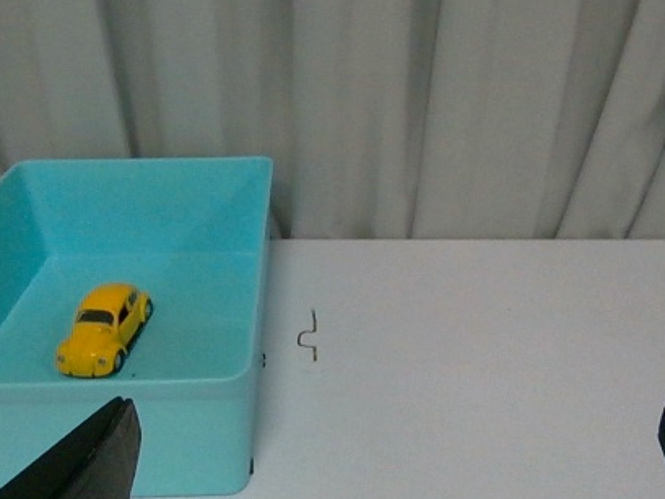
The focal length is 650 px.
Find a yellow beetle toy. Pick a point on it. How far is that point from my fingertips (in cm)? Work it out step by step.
Where the fingertips would meet: pixel (388, 402), depth ≈ 10.2 cm
Yellow beetle toy: pixel (104, 327), depth ≈ 47.3 cm
Ahead = object depth − fingertip depth = 47.3 − 10.2 = 37.1 cm
Right of the fingertips ≈ -17.4 cm
Down from the fingertips ≈ 2.3 cm
Straight-line distance = √(ahead² + right² + down²) = √(37.1² + (-17.4)² + 2.3²) = 41.0 cm
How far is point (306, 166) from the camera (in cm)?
61.4
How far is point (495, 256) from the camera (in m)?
0.671
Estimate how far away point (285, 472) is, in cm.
41.6
